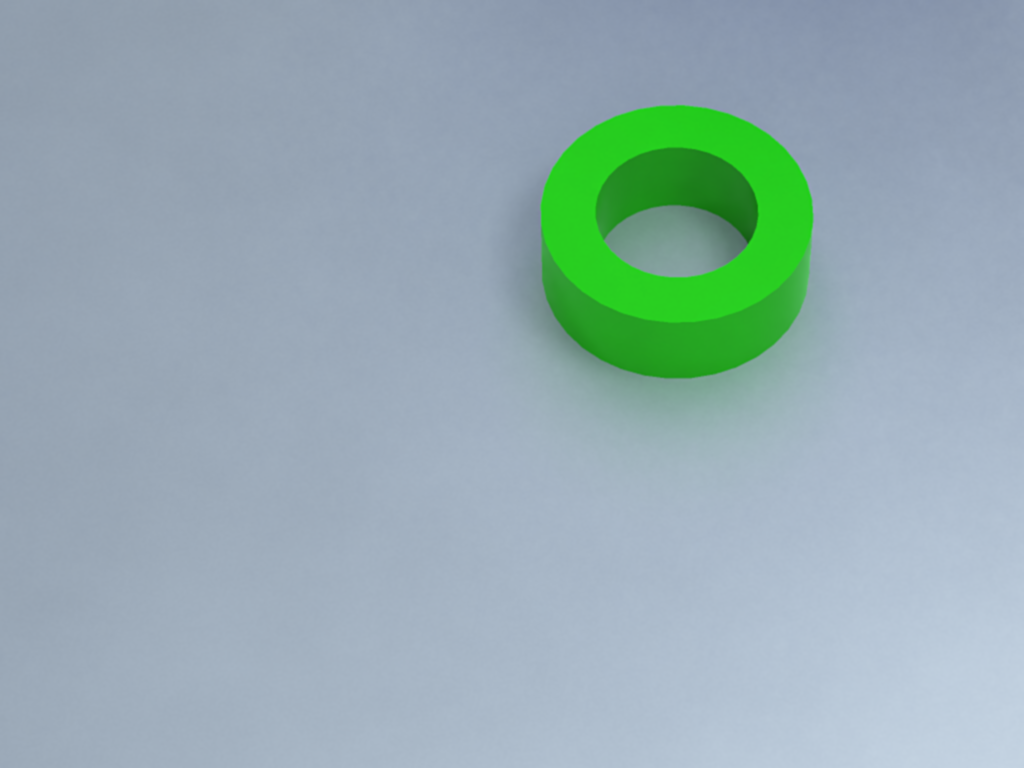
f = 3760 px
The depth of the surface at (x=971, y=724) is 69.2 centimetres.
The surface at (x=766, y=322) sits 73.3 centimetres from the camera.
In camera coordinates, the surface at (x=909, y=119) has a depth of 77.3 centimetres.
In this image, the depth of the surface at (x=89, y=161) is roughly 77.1 centimetres.
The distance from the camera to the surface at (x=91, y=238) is 76.0 centimetres.
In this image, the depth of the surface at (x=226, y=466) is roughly 72.8 centimetres.
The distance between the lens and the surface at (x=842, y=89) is 77.8 centimetres.
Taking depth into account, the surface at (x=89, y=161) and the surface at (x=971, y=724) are 21.8 centimetres apart.
